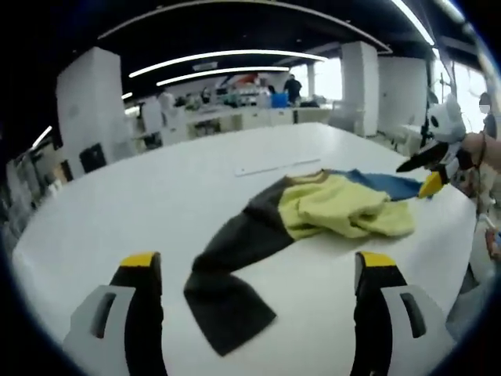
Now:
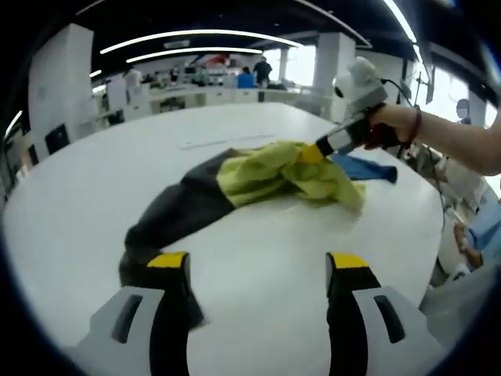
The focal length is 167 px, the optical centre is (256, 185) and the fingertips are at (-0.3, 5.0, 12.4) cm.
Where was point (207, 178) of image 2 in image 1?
[269, 209]
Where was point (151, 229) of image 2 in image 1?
[219, 257]
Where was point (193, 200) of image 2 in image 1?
[257, 231]
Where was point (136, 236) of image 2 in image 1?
[204, 263]
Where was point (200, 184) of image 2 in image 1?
[263, 215]
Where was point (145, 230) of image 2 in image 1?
[213, 258]
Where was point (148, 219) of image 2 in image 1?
[214, 249]
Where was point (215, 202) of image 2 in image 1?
[279, 232]
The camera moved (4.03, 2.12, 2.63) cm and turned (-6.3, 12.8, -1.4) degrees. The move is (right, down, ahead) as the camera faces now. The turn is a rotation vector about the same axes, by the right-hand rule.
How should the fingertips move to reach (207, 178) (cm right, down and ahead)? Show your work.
Match in image 1: (269, 209)
Lens distortion: too large to triangulate
Depth by eye ≈ 28.7 cm
Right of the camera ≈ -8.8 cm
Down from the camera ≈ -1.2 cm
From the fingertips = (right, down, depth) − fingertips = (-8.8, -1.2, 28.7) − (-0.3, 5.0, 12.4) = (-8.5, -6.2, 16.3) cm
Between the fingers? no
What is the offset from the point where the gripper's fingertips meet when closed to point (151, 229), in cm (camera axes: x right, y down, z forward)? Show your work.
Match in image 1: (219, 257)
Lens distortion: too large to triangulate
Depth by eye ≈ 18.7 cm
Right of the camera ≈ -14.2 cm
Down from the camera ≈ 5.8 cm
From the fingertips = (right, down, depth) − fingertips = (-14.2, 5.8, 18.7) − (-0.3, 5.0, 12.4) = (-13.9, 0.8, 6.3) cm
Between the fingers? no
